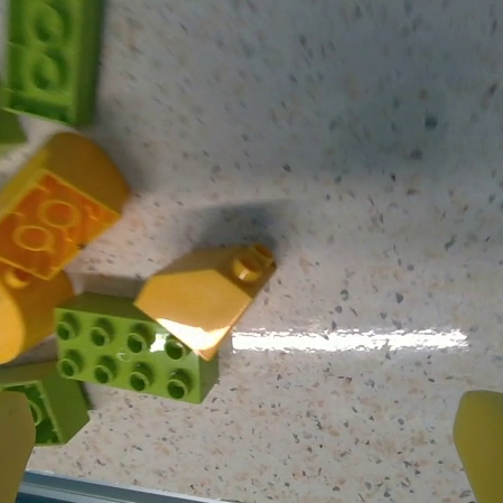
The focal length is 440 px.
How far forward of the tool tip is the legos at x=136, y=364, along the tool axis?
Approx. 0.063 meters

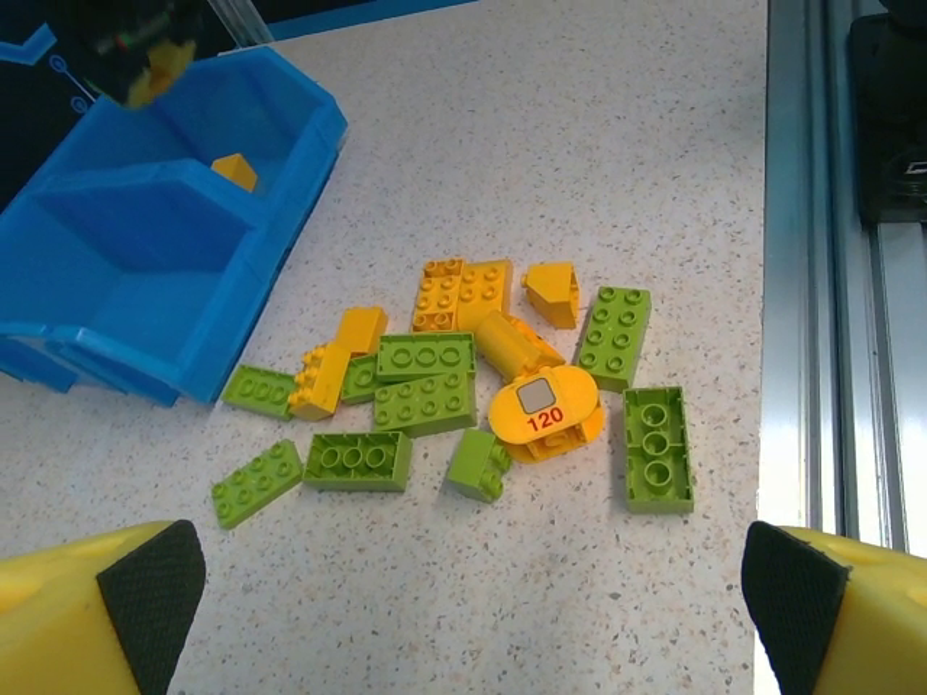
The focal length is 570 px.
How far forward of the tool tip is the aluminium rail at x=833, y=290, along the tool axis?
Approx. 0.249 meters

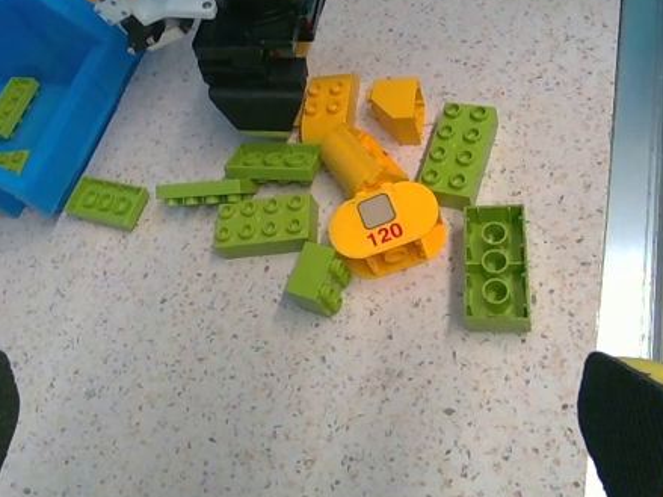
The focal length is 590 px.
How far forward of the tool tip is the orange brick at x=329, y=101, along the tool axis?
Approx. 0.310 meters

